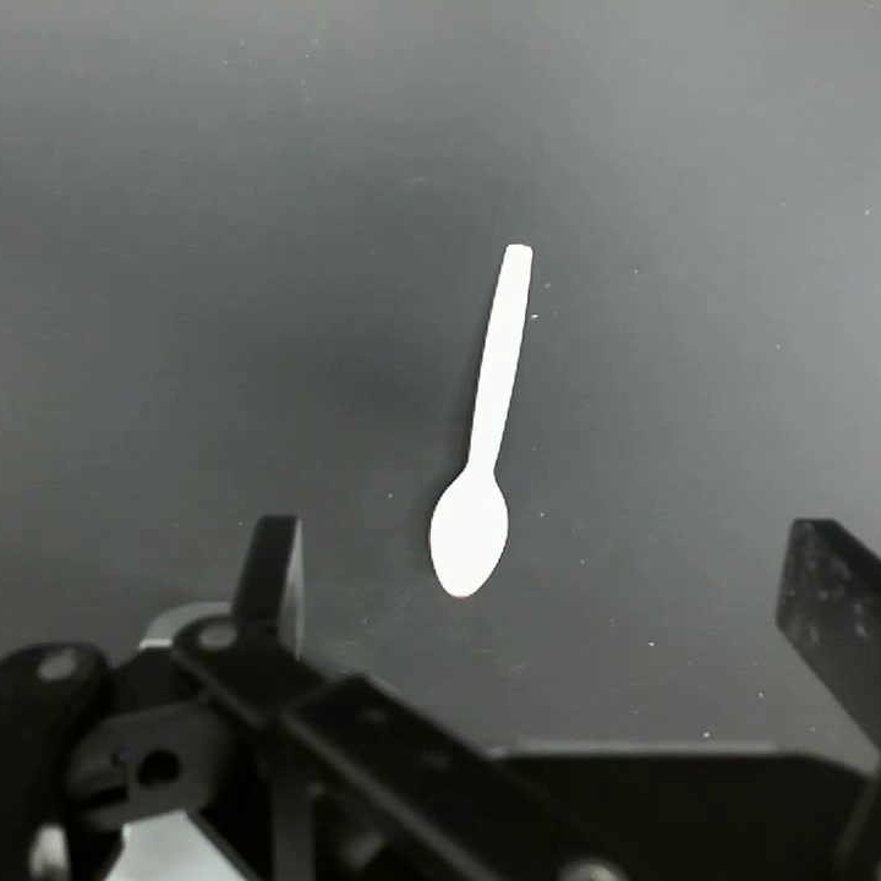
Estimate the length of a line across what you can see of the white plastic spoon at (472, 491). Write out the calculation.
True size ~ 13.3 cm
Endpoints: (462, 598), (491, 298)
Size in pixels = sqrt((491 - 462)**2 + (598 - 298)**2) = 301 px
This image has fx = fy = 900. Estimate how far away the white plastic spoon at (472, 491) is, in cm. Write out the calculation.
Depth = focal length * true size / size in pixels = 900 * 13.3 / 301 = 39.8 cm
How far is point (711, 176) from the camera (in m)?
0.34
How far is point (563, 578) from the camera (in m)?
0.40
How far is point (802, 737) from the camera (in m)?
0.42
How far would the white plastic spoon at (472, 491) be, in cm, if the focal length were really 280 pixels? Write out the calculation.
Depth = focal length * true size / size in pixels = 280 * 13.3 / 301 = 12.4 cm
